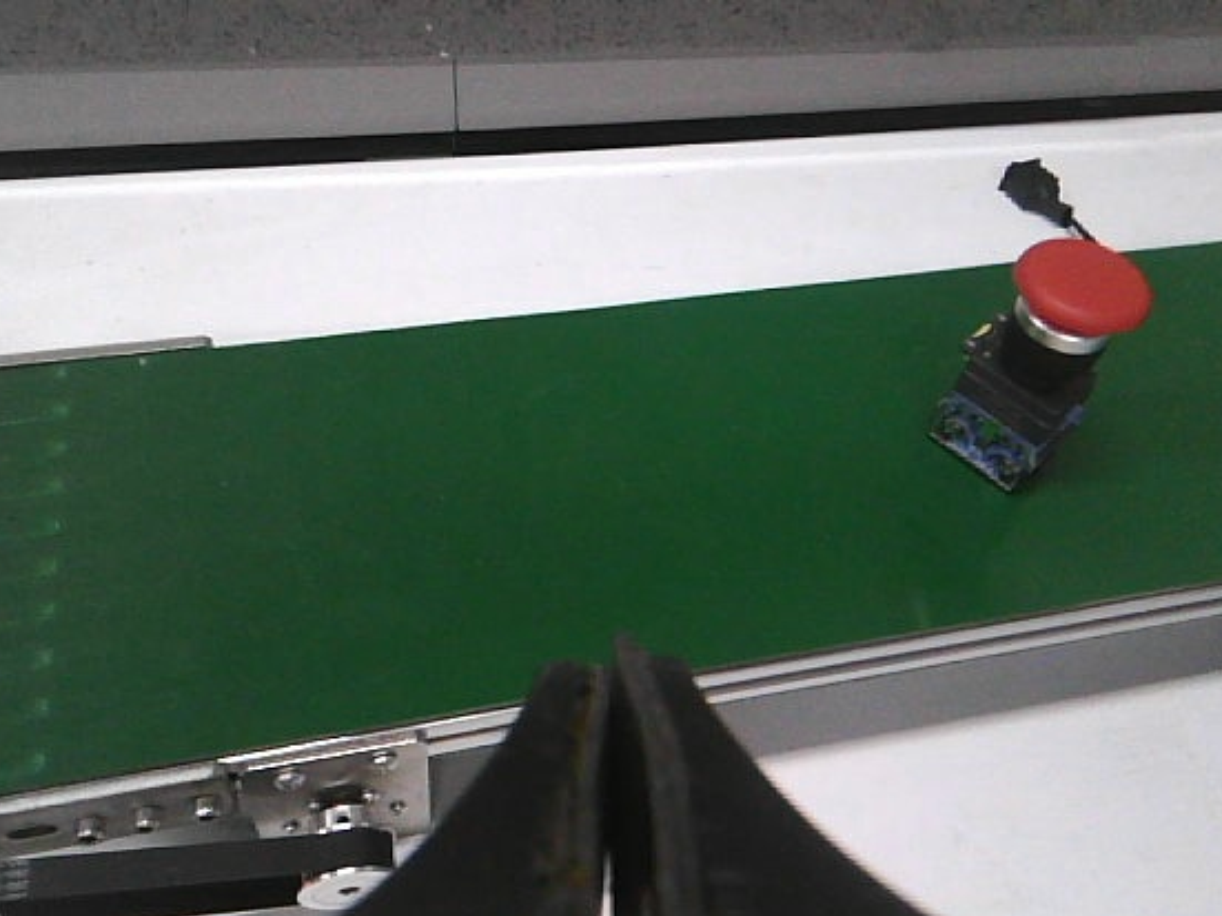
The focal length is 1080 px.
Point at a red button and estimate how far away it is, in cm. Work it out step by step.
Position in the image: (1078, 287)
Endpoints: (1019, 288), (1149, 288)
Size in the image = 1149 − 1019 = 130 px
True size ≈ 3.6 cm
Distance = focal length × true size ÷ size in the image = 1080 × 3.6 ÷ 130 = 29.9 cm
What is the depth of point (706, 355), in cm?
38.6
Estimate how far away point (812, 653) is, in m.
0.319
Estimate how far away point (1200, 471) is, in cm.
36.9
